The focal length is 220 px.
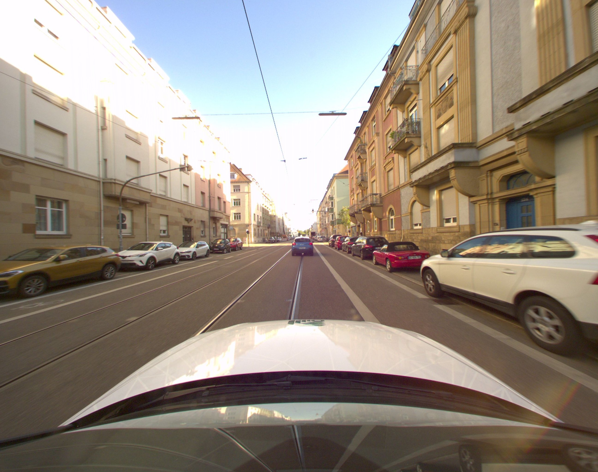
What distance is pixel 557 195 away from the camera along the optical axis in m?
6.31

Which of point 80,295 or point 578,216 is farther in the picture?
point 80,295

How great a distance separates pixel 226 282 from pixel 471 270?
682 cm

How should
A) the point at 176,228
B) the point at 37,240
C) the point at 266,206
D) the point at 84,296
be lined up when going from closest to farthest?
1. the point at 84,296
2. the point at 37,240
3. the point at 176,228
4. the point at 266,206

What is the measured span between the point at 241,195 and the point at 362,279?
4864 centimetres

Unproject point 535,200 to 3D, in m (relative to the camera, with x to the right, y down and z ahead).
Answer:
(7.64, -1.12, 7.35)

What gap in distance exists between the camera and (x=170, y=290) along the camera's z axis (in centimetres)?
668

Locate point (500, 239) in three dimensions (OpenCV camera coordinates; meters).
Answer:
(3.46, 0.09, 3.93)

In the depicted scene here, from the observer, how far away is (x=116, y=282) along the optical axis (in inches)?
339

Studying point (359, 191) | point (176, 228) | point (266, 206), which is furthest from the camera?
point (266, 206)

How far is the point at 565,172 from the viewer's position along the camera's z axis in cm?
614

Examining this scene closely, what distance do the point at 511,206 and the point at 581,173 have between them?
9.92ft

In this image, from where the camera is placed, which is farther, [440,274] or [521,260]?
[440,274]

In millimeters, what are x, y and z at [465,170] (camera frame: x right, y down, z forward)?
(6868, -2687, 9442)

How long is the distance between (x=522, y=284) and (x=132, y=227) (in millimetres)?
20494

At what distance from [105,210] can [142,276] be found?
727 centimetres

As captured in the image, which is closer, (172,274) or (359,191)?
(172,274)

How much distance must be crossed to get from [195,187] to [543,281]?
28.0 metres

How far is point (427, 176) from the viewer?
11355 mm

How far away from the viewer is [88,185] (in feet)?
42.8

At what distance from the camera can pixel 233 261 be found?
48.0ft

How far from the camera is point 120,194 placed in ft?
47.7

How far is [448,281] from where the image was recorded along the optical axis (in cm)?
509
